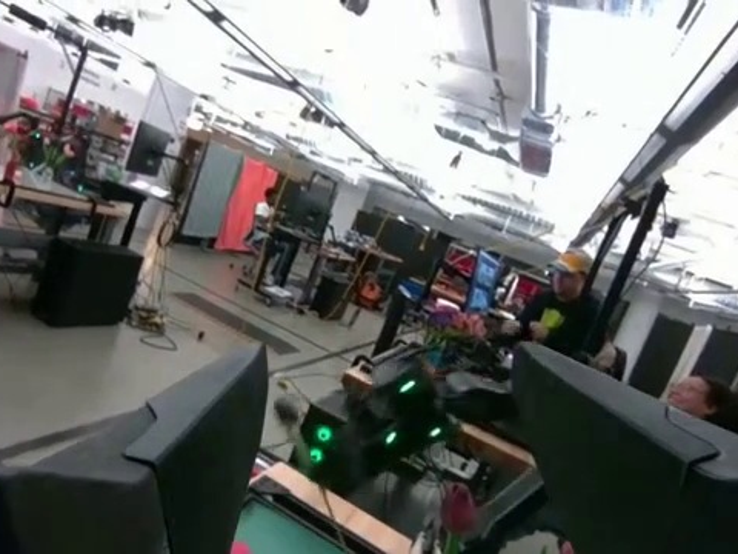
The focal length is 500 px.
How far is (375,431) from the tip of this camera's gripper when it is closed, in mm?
612

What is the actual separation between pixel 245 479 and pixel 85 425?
9.189 ft

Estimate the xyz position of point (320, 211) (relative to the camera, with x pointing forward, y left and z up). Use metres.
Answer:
(5.869, 0.578, 0.769)

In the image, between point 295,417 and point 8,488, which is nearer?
point 8,488

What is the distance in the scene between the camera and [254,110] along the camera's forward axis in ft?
18.708

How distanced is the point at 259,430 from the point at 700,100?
2496 millimetres

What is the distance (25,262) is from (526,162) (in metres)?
4.678

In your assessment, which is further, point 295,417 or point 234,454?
point 295,417

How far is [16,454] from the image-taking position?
6.596 feet

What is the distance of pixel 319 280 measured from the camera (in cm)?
607.2

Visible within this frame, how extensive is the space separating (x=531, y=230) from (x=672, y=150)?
2947 mm

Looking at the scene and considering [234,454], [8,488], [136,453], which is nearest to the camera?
[8,488]

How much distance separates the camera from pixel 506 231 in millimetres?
5529

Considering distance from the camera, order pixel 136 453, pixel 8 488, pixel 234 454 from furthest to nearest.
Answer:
pixel 234 454
pixel 136 453
pixel 8 488

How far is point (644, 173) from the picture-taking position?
2824 millimetres

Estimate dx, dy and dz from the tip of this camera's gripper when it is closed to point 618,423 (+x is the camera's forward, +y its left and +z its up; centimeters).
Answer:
(-3.8, -3.0, -0.1)

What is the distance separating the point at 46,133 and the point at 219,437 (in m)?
4.106

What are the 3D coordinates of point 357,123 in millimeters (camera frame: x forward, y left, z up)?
(5692, 138, 1745)

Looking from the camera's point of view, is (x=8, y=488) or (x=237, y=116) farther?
(x=237, y=116)

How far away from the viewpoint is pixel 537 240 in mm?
5447

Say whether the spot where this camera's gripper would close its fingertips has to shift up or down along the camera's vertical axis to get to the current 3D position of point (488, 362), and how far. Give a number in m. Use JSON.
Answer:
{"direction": "down", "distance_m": 0.334}

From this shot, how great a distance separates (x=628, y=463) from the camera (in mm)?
71

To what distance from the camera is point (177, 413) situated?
0.230 feet

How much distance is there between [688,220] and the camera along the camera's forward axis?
4777 mm

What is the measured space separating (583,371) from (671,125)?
108.42 inches

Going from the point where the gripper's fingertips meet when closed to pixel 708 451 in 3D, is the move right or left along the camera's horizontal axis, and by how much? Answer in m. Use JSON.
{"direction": "right", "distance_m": 0.036}

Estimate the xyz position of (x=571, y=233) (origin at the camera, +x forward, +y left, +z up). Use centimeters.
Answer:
(537.6, -214.7, 46.6)
